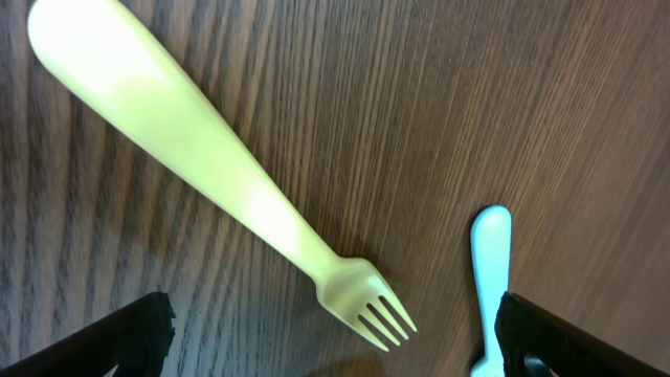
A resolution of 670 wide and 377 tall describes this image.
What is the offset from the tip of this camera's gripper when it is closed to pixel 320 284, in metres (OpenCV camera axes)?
(-0.005, 0.002, 0.035)

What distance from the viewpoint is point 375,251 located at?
14.3cm

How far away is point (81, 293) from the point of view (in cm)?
9.9

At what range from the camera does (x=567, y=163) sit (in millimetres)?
179

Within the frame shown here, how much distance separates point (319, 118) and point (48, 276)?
0.297 feet

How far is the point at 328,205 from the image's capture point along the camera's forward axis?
4.90 inches

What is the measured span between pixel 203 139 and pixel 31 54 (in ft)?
0.133

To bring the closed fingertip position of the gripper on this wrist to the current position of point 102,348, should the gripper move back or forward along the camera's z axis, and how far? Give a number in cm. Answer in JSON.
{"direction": "back", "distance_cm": 2.7}

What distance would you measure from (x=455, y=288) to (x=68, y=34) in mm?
181

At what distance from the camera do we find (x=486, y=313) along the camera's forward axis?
0.605ft

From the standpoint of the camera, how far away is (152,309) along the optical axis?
0.281 ft

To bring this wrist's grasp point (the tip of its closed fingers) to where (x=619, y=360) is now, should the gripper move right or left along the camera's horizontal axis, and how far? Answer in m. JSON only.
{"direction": "right", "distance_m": 0.051}

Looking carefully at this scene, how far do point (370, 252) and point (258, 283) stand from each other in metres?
0.047

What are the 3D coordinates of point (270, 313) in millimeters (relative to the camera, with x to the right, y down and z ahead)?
(-25, 48, 132)

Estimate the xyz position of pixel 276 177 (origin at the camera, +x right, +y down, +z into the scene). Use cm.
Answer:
(-1.9, -0.4, 11.2)

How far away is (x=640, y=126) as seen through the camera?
196mm

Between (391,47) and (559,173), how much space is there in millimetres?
127

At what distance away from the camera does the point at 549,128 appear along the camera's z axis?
0.162 meters

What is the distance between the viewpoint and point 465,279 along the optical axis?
0.582 ft

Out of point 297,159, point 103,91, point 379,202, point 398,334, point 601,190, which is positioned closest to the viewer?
point 103,91

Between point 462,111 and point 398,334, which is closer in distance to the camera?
point 462,111

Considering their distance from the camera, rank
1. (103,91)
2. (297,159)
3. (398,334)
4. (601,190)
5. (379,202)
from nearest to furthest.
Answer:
(103,91)
(297,159)
(379,202)
(398,334)
(601,190)

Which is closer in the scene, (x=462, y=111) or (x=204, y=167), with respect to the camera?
(x=204, y=167)

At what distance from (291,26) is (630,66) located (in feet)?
0.591

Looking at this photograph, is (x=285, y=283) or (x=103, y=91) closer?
(x=103, y=91)

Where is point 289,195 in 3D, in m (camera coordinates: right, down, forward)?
(-0.016, 0.002, 0.117)

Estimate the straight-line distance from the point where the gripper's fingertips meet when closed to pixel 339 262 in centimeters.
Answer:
3.7
